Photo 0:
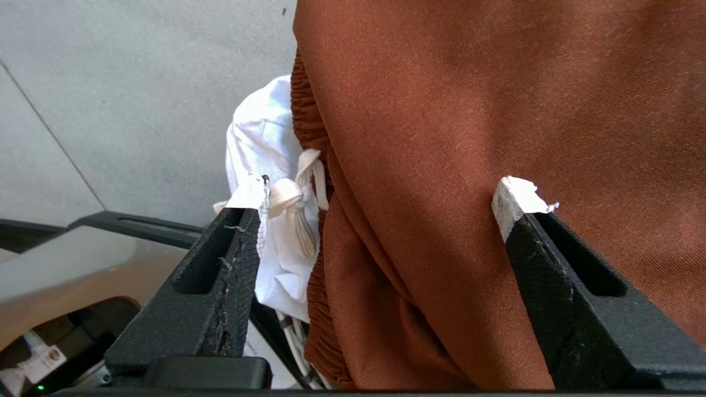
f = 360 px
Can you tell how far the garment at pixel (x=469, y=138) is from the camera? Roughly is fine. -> 12 centimeters from the camera.
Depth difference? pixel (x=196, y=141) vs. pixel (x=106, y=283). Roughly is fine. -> The gap is 24 centimeters.
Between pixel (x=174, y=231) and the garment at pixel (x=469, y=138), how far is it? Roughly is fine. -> About 35 centimeters, straight-line.
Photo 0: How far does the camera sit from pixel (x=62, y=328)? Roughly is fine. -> Roughly 38 centimeters from the viewpoint.
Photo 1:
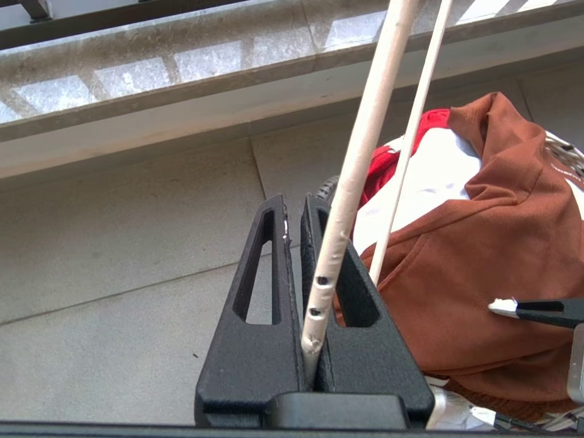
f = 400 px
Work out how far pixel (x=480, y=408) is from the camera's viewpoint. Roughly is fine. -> The camera is 42 centimeters from pixel (x=480, y=408).
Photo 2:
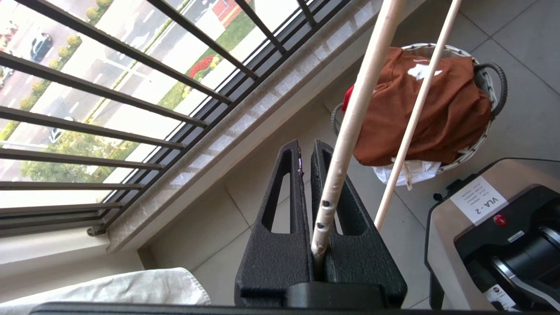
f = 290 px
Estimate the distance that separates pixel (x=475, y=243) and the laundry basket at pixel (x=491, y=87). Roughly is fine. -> Approximately 41 centimeters.
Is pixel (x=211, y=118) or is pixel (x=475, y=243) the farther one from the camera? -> Pixel (x=211, y=118), by depth.
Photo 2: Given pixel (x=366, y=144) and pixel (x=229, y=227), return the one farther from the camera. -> That would be pixel (x=229, y=227).
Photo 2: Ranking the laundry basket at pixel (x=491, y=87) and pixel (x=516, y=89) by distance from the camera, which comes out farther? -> Farther: pixel (x=516, y=89)
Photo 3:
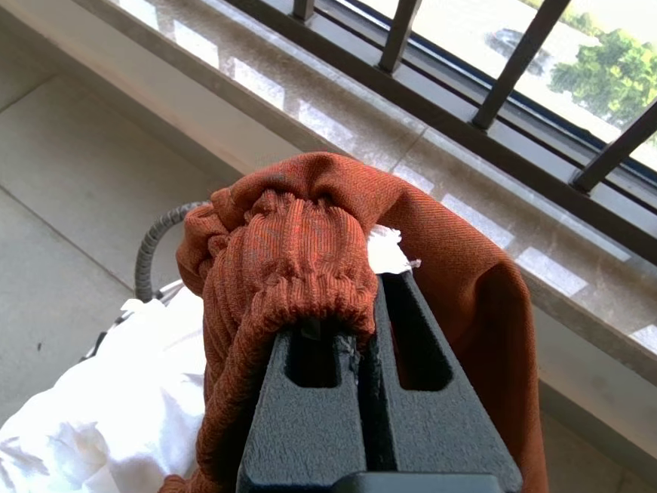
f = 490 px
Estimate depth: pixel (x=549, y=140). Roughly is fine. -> Roughly 57 centimeters from the viewpoint.
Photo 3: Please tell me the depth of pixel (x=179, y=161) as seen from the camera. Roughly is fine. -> Roughly 87 centimeters.
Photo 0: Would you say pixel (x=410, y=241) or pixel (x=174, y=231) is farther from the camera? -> Pixel (x=174, y=231) is the farther one.
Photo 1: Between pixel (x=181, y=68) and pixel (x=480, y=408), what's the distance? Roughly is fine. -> ~53 centimeters
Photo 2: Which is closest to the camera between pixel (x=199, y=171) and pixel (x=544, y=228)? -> The nearer one is pixel (x=544, y=228).
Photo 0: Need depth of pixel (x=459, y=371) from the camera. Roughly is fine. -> Its depth is about 14 centimeters.
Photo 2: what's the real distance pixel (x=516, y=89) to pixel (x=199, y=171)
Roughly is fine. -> About 116 centimeters, straight-line.
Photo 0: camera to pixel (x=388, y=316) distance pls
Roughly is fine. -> Its depth is about 16 centimeters.
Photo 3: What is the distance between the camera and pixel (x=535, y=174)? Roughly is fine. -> Looks like 55 centimeters.
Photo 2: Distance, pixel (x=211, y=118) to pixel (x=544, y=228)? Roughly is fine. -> I get 103 centimeters.
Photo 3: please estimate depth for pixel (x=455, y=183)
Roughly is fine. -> It's roughly 59 centimeters from the lens.
